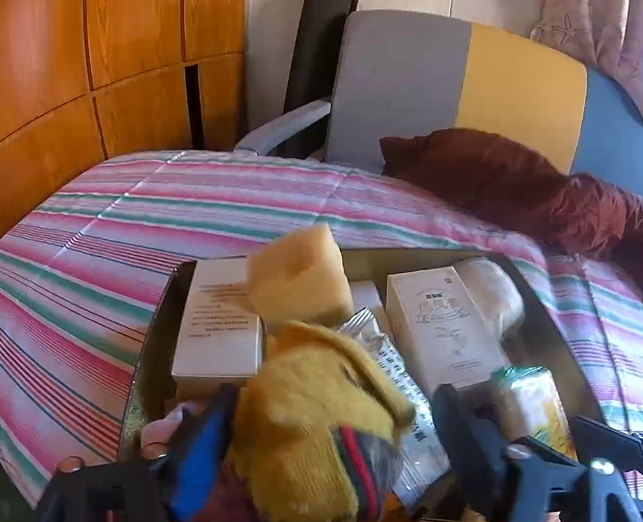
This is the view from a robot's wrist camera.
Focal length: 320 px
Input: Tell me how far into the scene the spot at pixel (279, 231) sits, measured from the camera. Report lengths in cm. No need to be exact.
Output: About 34 centimetres
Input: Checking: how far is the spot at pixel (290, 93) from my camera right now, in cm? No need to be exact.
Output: About 100 centimetres
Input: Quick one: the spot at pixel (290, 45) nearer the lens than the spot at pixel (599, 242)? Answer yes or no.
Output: No
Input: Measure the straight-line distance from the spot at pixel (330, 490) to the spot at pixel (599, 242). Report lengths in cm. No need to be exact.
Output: About 46 centimetres
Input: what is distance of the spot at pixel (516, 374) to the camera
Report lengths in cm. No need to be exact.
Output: About 13 centimetres
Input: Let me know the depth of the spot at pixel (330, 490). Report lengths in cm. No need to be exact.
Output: About 7 centimetres
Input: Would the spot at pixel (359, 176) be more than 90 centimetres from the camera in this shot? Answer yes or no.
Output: No
